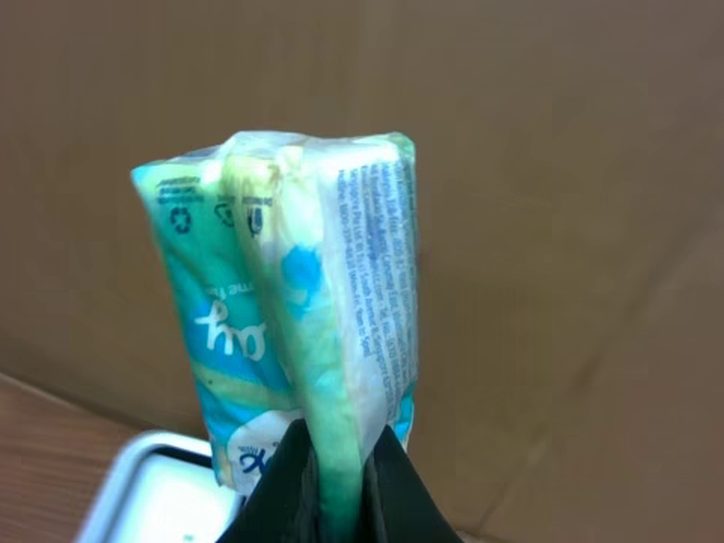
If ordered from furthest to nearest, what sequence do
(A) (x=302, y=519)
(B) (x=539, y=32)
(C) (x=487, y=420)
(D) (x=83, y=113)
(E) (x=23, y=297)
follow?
(E) (x=23, y=297)
(C) (x=487, y=420)
(D) (x=83, y=113)
(B) (x=539, y=32)
(A) (x=302, y=519)

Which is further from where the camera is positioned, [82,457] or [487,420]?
[82,457]

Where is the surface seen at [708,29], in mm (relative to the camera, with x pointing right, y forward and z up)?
(107, 151, 75)

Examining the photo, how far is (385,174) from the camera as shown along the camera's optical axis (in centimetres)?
8.3

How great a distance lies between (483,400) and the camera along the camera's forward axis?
11.24 inches

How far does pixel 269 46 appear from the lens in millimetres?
189

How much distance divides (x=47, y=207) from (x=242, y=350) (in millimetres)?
253

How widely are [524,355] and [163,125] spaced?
0.691 feet

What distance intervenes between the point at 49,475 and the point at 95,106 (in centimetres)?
27.6

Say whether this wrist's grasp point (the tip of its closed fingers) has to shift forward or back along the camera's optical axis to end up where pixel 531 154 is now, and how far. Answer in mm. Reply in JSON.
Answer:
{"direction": "forward", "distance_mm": 95}

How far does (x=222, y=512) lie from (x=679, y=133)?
0.924 feet

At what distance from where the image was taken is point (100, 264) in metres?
0.30

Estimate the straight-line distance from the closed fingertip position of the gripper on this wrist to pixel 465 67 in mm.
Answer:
141

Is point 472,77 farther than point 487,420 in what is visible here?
No

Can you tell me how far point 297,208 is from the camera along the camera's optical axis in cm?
7.0

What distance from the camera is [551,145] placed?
0.610 ft

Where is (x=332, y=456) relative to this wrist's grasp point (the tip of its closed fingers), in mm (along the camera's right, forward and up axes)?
(-3, -16, 5)

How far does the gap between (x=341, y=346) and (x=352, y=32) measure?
0.14 metres

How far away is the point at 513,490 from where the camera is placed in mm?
334

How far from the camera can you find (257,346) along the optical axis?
91mm

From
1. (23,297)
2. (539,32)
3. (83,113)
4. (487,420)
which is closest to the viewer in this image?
(539,32)

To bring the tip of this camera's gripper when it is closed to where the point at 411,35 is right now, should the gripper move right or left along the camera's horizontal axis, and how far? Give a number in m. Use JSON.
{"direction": "right", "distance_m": 0.019}

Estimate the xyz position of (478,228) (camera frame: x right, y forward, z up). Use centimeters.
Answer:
(5.1, 21.6, 1.9)

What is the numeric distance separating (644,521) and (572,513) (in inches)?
1.70

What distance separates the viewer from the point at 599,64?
165mm

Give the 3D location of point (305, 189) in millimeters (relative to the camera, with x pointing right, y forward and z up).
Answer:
(-8, 70, 12)

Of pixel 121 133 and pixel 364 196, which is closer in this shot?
pixel 364 196
